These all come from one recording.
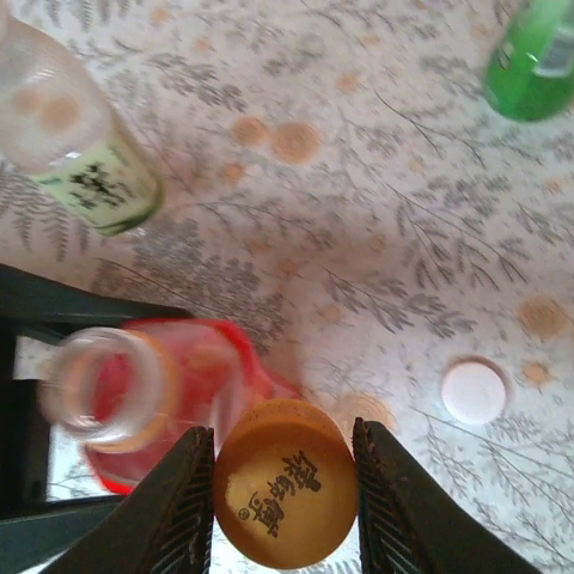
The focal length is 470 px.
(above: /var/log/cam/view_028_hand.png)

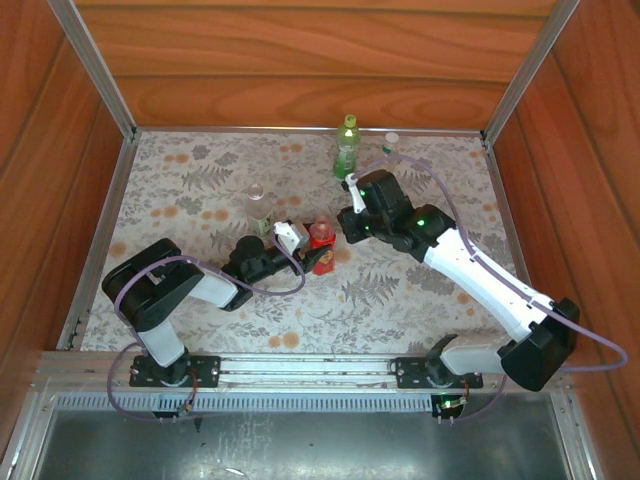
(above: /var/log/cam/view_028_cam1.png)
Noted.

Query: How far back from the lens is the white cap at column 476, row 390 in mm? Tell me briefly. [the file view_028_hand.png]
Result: About 290 mm from the camera.
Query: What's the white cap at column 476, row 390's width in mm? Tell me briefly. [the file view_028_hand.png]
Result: Somewhere near 41 mm.
